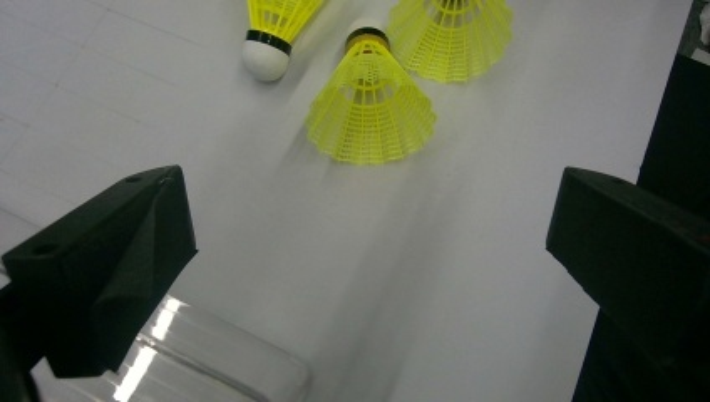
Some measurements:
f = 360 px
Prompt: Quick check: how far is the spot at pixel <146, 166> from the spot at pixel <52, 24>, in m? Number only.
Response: 0.124

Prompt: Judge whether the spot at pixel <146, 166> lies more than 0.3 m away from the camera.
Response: No.

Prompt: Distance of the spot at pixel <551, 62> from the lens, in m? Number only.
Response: 0.223

